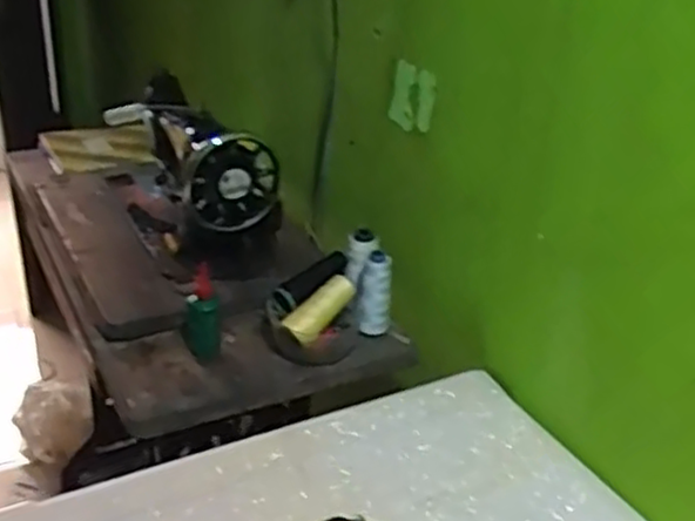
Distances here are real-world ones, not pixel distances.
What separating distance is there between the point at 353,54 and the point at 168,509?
26.59 inches

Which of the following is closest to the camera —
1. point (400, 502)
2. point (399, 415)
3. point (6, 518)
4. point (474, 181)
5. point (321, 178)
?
point (6, 518)

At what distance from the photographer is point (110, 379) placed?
3.193 ft

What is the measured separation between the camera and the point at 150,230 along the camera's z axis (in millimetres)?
1291

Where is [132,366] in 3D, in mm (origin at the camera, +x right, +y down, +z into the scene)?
(-260, 128, 977)

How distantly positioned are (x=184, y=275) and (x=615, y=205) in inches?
23.47

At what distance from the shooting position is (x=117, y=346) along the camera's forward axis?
105.4 cm

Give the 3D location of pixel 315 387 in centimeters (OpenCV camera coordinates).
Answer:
(-4.1, 16.0, 103.2)

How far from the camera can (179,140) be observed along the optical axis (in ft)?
3.93

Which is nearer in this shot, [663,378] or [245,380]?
[663,378]

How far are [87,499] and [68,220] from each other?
2.057 feet

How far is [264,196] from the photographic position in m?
1.14

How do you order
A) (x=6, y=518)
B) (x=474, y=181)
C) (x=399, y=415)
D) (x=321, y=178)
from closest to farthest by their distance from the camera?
1. (x=6, y=518)
2. (x=399, y=415)
3. (x=474, y=181)
4. (x=321, y=178)

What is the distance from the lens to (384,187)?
4.114 feet

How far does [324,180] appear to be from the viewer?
1.38m

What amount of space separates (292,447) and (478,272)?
33.9 centimetres

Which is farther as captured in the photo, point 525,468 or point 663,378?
point 525,468

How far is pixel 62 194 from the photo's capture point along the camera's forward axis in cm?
137.1

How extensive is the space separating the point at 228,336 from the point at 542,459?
16.82 inches

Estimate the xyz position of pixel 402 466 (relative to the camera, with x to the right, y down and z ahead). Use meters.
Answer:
(0.058, 0.221, 0.888)

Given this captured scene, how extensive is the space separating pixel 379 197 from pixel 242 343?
0.32 metres

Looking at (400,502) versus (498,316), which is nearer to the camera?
(400,502)

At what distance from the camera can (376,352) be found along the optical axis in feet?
3.64
